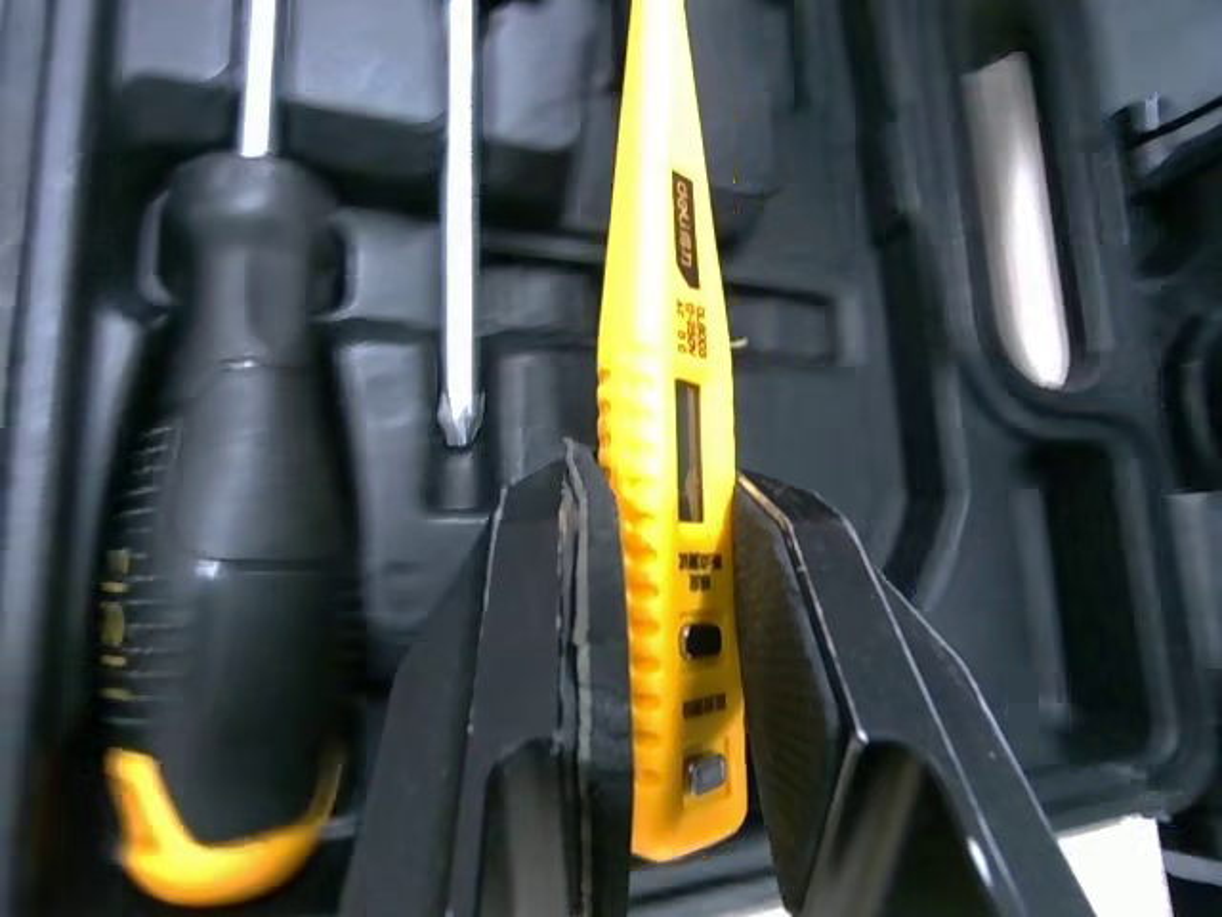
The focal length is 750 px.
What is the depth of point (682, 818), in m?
0.084
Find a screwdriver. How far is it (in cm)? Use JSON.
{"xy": [226, 562], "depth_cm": 7.5}
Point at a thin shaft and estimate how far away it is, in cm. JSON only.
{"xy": [461, 411], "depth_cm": 9.3}
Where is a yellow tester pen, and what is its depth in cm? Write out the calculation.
Pixel: (663, 339)
Opposite edges: (598, 432), (732, 427)
Size in the image = √((732 - 598)² + (432 - 427)²) = 134 px
Physical size ≈ 1.7 cm
Depth = focal length · physical size / size in the image = 750 · 1.7 / 134 = 9.5 cm
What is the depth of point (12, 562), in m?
0.073
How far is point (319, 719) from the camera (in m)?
0.081
